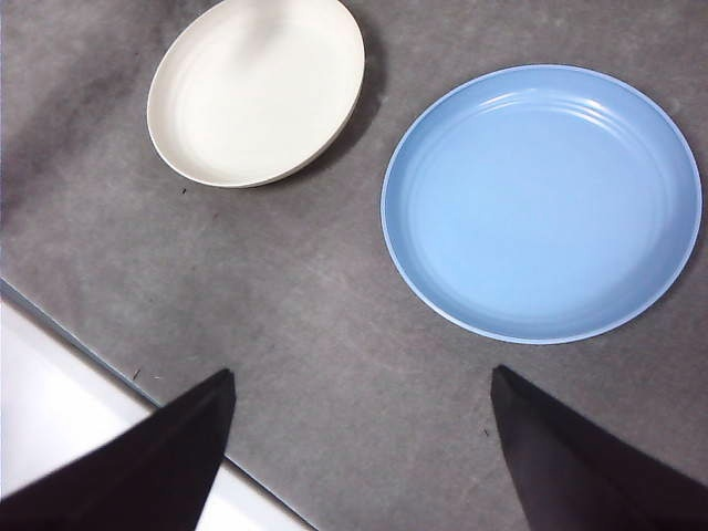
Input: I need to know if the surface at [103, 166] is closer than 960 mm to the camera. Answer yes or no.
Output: Yes
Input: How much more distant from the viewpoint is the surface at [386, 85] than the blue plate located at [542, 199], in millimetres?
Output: 70
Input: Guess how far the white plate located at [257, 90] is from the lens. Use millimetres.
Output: 445
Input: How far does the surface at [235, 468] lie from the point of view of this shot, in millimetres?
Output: 347
